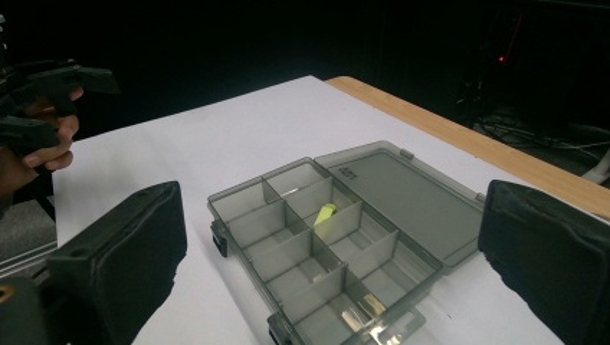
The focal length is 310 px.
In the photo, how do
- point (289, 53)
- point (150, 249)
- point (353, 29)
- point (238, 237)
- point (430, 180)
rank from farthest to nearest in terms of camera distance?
1. point (353, 29)
2. point (289, 53)
3. point (430, 180)
4. point (238, 237)
5. point (150, 249)

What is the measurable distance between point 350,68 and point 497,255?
4.882 ft

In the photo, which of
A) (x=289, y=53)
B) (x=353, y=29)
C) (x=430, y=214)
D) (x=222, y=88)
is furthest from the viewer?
(x=353, y=29)

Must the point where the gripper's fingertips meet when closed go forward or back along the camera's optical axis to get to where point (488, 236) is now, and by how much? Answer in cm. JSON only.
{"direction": "back", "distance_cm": 2.8}

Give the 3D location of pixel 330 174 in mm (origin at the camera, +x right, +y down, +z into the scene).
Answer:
(29, 3, 352)

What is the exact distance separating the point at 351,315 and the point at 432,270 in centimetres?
7.7

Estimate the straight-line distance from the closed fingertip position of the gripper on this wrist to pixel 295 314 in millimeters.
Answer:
175

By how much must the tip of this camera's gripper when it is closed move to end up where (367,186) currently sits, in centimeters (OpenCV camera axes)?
(6.9, 1.0, 27.3)

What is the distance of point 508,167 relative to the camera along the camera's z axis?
0.44 meters

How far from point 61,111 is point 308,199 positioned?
0.957ft

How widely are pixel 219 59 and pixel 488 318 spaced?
1104 millimetres

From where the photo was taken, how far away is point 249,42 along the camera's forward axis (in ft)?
3.75

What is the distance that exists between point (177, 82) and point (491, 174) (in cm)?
100.3

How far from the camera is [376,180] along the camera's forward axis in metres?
0.40

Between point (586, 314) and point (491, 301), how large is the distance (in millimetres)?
253

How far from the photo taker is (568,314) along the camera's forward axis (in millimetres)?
64

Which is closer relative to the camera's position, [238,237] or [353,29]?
[238,237]

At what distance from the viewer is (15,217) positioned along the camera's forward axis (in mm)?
1280

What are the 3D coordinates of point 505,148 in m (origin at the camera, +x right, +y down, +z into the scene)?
(0.311, -0.036, 0.480)

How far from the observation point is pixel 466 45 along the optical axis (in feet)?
4.55

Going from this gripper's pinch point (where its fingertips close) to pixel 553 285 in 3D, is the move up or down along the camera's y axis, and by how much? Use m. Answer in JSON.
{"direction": "down", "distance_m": 0.018}

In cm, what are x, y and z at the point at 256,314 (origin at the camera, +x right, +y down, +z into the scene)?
(-4.1, 12.1, 26.7)

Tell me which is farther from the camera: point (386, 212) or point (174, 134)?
point (174, 134)

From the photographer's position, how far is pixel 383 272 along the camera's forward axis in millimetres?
295

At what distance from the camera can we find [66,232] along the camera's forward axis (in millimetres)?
349

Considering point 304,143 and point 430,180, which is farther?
point 304,143

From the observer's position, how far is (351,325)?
0.26m
